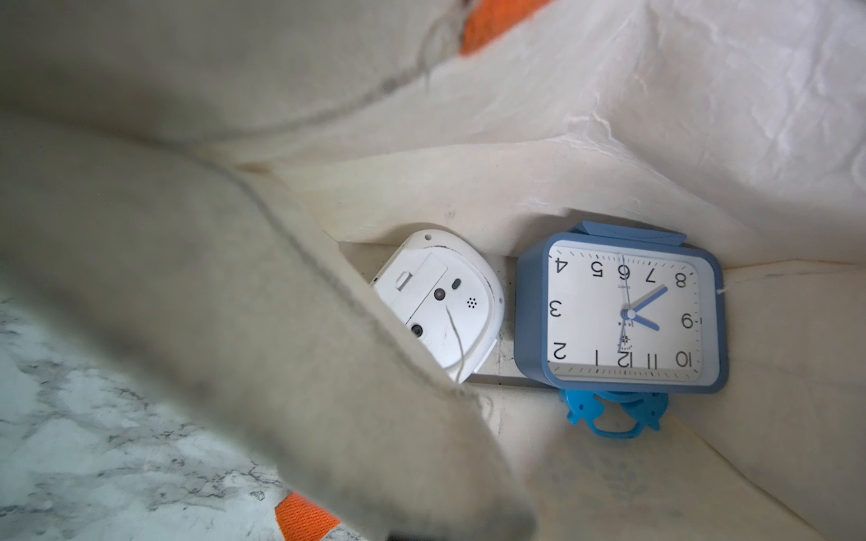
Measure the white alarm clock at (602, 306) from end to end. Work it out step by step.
Physical size ≈ 15.7 cm
Edge pixels: (516, 304), (724, 310)
Size in pixels = √((724 - 516)² + (310 - 304)²) = 208 px
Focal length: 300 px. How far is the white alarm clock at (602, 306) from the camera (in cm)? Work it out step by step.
Distance from the camera = focal length · physical size / size in pixels = 300 · 15.7 / 208 = 22.6 cm
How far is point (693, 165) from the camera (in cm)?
13.4
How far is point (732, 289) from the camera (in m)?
0.231
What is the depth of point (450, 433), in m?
0.133
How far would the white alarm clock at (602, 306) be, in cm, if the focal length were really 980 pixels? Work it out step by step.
Distance from the camera = focal length · physical size / size in pixels = 980 · 15.7 / 208 = 74.0 cm
